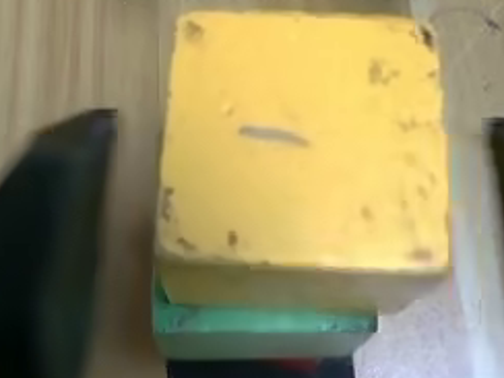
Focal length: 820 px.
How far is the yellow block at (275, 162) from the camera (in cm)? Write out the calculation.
Physical size ≈ 3.7 cm
Edges: (162, 162), (447, 162)
Size in the image = 447 − 162 = 285 px
Depth = focal length × physical size / size in the image = 820 × 3.7 / 285 = 10.6 cm
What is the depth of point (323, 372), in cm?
21.2
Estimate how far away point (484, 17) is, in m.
0.262
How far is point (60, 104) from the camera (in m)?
0.245
